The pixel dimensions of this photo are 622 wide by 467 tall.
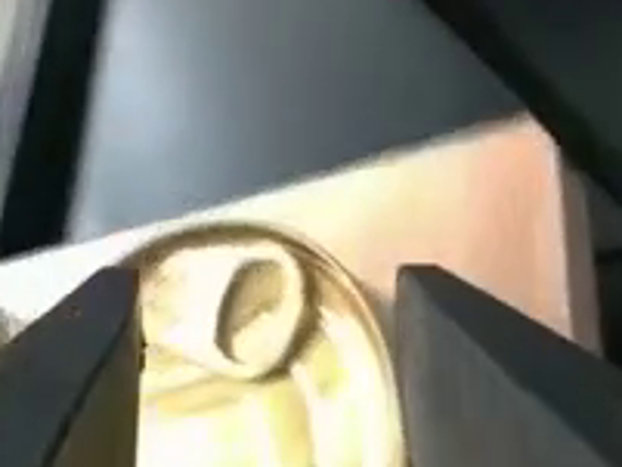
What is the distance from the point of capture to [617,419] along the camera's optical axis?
2.94 inches

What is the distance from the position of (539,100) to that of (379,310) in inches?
1.89

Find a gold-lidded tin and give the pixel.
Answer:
[230,412]

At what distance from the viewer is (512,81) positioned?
16.1 centimetres

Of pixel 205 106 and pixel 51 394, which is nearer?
pixel 51 394

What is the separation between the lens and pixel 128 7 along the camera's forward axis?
1.173 feet

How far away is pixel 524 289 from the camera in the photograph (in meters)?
0.168

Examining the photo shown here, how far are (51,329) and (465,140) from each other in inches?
4.54

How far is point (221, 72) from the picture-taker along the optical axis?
0.309 m

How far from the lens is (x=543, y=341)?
8.8cm

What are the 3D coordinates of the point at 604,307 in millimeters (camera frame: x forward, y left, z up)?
(208, -57, -14)

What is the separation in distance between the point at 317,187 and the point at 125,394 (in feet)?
0.389

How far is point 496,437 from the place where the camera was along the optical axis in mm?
84

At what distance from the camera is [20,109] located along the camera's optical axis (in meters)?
0.345

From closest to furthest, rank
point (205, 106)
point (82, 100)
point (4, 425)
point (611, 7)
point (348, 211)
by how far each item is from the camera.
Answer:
point (4, 425) < point (348, 211) < point (611, 7) < point (205, 106) < point (82, 100)

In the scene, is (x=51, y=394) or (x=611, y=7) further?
(x=611, y=7)

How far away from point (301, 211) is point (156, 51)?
155 mm

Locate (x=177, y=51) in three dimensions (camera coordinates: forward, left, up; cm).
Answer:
(32.8, 4.5, 6.1)
